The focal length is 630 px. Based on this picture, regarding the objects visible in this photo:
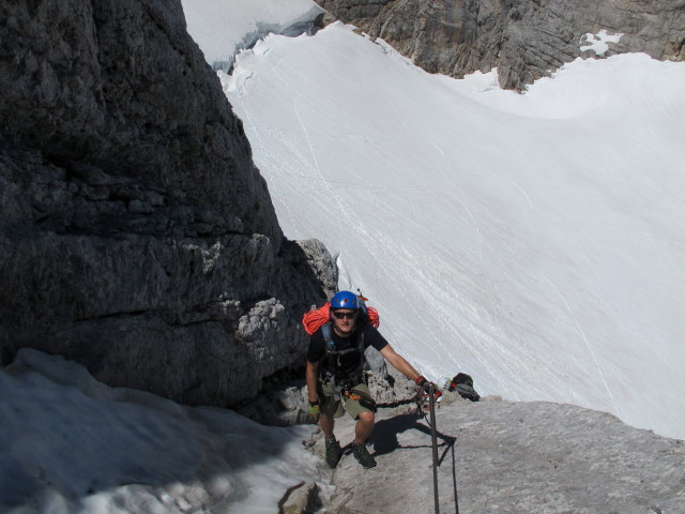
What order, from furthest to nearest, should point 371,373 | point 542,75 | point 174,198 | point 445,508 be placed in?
point 542,75, point 371,373, point 174,198, point 445,508

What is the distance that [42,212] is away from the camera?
5855 millimetres

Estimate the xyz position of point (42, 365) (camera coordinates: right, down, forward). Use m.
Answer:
(-2.57, 0.93, 5.39)

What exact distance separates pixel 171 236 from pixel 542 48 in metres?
37.8

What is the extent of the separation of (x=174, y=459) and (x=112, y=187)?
3049 mm

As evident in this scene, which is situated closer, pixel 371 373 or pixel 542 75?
pixel 371 373

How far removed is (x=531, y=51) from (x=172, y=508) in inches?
1575

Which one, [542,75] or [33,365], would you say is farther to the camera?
[542,75]

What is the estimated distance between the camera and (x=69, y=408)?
16.5 ft

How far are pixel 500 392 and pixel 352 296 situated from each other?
8.65m

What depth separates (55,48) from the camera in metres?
6.15

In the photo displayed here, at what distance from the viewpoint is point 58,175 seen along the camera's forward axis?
618 centimetres

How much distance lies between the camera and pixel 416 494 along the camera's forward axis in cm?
536

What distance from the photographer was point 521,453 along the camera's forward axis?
5.88 meters

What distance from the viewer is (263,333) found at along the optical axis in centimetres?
771

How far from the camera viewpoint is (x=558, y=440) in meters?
5.98

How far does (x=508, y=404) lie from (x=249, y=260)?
3599 millimetres

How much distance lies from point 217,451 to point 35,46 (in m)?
4.16

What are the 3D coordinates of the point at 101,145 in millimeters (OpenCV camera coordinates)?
(-2605, -1207, 6797)

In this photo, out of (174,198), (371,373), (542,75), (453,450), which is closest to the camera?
(453,450)

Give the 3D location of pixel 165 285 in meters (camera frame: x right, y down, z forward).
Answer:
(-1.86, 0.30, 6.60)

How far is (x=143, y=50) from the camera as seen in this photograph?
290 inches

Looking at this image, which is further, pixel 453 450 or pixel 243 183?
pixel 243 183
